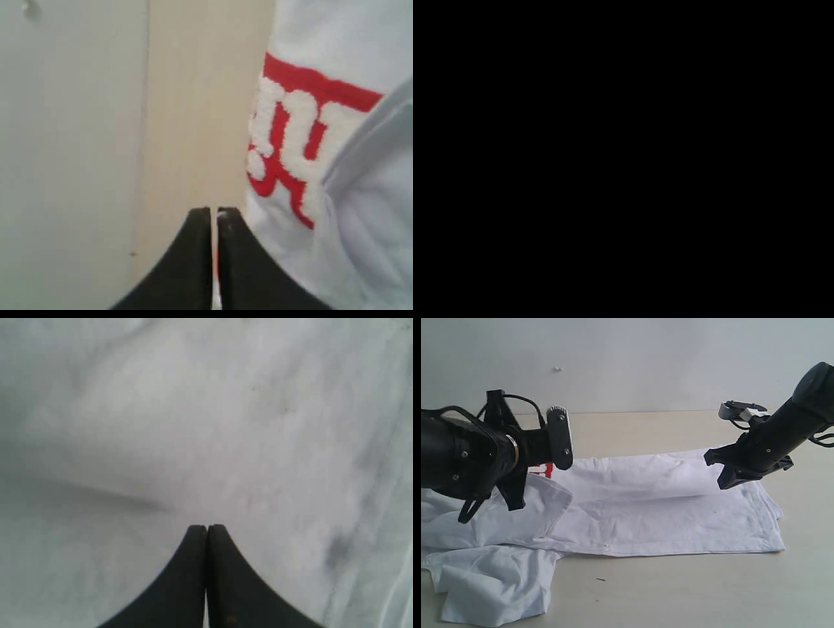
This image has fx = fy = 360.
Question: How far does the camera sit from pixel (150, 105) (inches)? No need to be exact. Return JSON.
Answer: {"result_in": 18}

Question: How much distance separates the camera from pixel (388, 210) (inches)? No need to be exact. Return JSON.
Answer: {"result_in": 8}

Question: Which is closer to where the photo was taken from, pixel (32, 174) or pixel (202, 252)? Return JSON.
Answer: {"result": "pixel (202, 252)"}

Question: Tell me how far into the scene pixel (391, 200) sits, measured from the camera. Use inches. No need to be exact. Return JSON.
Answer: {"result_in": 8}

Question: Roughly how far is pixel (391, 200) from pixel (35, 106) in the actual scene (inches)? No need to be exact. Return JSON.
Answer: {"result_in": 14}

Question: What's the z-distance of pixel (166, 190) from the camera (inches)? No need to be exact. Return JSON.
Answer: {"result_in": 18}

